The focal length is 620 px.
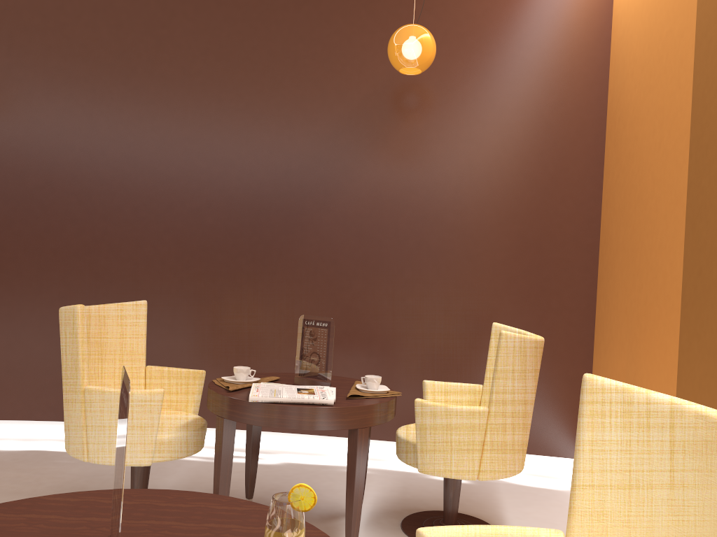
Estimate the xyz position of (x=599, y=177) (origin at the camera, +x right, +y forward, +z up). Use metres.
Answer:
(1.62, 4.19, 0.61)

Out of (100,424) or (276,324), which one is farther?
(276,324)

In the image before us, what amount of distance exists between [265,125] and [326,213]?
2.50 ft

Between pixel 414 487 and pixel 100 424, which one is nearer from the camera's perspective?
pixel 100 424

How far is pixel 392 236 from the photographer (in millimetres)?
4340

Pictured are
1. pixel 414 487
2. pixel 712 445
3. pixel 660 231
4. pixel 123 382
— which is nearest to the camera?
pixel 123 382

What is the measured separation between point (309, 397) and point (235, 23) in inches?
120

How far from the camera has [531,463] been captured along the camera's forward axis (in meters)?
4.29

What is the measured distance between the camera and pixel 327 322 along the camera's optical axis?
2.91 meters

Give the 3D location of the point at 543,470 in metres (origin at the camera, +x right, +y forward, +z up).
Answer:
(1.24, 4.18, -1.36)

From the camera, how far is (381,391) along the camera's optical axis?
283 centimetres

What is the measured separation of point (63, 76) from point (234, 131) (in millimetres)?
1221

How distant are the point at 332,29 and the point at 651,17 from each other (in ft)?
6.84

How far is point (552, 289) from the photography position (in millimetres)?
4208

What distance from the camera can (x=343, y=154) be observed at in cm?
438

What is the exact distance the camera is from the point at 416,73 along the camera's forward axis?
388 centimetres

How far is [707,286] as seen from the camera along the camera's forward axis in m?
2.41

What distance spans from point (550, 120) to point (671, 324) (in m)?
1.95

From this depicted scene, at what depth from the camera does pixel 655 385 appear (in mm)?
2928

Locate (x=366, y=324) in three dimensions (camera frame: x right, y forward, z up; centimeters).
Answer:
(6, 434, -39)

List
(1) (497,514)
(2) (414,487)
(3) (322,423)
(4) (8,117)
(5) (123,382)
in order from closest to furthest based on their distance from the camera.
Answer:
(5) (123,382) < (3) (322,423) < (1) (497,514) < (2) (414,487) < (4) (8,117)

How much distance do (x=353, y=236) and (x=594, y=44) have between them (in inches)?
82.6
